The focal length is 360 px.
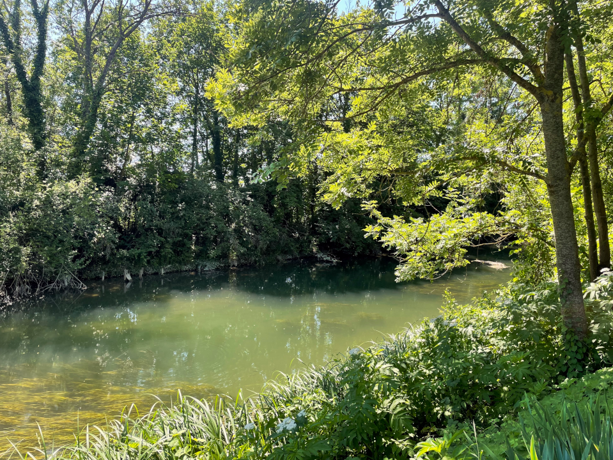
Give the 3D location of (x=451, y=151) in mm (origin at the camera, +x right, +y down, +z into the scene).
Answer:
(1289, -696, 3217)

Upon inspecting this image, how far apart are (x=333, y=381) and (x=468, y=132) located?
3.02m

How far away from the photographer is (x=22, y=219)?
378 inches

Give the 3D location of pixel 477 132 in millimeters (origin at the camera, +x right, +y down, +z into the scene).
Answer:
(1800, -1025, 3799)

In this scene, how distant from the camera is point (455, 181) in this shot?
390cm

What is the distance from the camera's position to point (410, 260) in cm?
426

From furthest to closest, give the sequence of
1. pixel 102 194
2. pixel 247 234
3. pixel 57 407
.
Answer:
pixel 247 234 → pixel 102 194 → pixel 57 407

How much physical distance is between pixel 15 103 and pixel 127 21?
636 centimetres

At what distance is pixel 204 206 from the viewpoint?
49.2 ft

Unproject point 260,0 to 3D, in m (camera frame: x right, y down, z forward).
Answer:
(-0.33, -1.67, 2.65)

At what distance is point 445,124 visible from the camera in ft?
15.2

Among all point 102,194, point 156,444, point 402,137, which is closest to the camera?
point 156,444

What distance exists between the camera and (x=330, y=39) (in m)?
3.21

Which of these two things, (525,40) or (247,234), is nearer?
(525,40)

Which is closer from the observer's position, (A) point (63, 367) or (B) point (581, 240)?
(B) point (581, 240)

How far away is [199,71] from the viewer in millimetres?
17909

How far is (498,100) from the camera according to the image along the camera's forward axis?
4245 millimetres

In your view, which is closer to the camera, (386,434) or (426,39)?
(386,434)

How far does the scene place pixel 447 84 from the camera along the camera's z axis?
12.7ft

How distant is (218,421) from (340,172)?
249cm

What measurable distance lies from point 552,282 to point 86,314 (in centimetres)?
962

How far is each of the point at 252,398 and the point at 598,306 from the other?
12.8 ft

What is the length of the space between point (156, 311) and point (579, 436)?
30.7 ft
